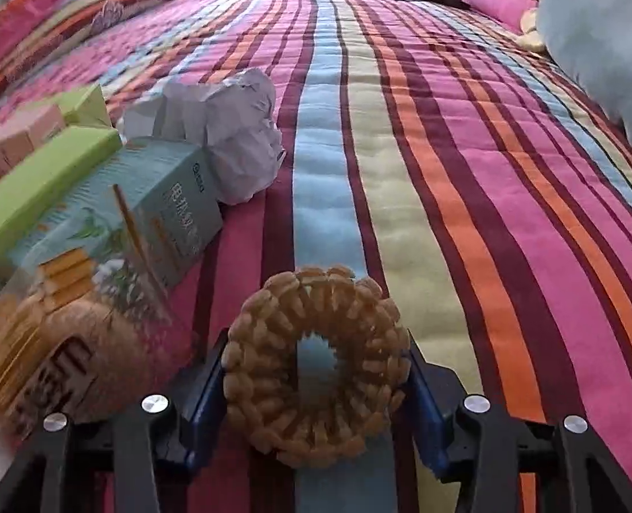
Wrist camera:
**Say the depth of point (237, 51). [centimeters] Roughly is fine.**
36 centimeters

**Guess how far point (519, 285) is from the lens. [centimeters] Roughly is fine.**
15 centimeters

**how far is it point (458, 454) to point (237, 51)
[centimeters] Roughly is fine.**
43 centimeters

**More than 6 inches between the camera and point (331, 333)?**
no

